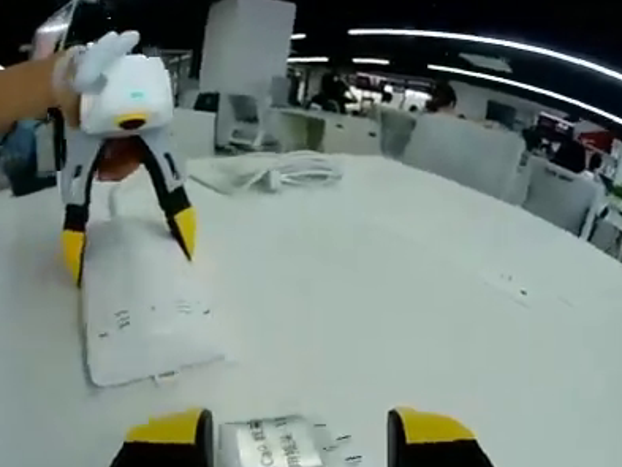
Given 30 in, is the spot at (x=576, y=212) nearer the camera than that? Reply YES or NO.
NO

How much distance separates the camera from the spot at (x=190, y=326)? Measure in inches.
Measured from the camera, the spot at (x=190, y=326) is 7.3 in away.

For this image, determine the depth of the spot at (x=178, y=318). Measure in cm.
From the lens, the spot at (x=178, y=318) is about 18.7 cm away.

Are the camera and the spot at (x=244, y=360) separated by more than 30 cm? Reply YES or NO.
NO

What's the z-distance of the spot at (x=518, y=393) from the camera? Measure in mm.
The spot at (x=518, y=393) appears at a camera distance of 191 mm.

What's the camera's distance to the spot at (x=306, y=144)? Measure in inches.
The distance between the lens and the spot at (x=306, y=144) is 144.6 in.

